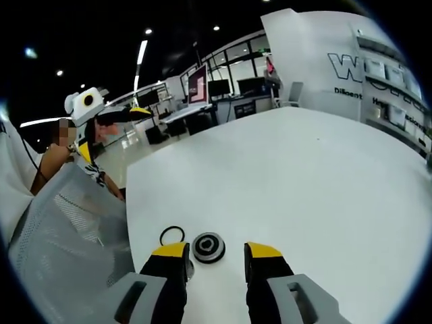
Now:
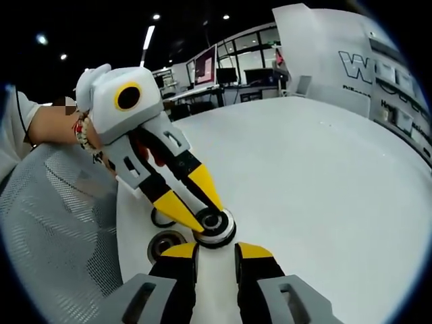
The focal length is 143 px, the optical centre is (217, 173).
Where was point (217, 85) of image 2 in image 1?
[210, 104]
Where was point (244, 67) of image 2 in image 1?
[237, 77]
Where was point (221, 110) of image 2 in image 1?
[214, 129]
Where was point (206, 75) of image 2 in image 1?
[198, 94]
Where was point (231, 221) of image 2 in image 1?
[223, 242]
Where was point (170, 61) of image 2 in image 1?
[164, 74]
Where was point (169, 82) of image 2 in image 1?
[164, 95]
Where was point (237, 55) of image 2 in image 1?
[229, 65]
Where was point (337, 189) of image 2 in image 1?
[318, 207]
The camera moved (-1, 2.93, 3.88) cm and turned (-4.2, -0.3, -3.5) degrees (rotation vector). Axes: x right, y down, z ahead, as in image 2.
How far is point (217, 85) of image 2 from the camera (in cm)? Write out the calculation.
Same point in image 1: (210, 104)
Lens distortion: too large to triangulate
Estimated depth ≈ 61.2 cm
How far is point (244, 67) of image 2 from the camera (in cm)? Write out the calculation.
Same point in image 1: (237, 77)
Lens distortion: too large to triangulate
Estimated depth ≈ 302.5 cm
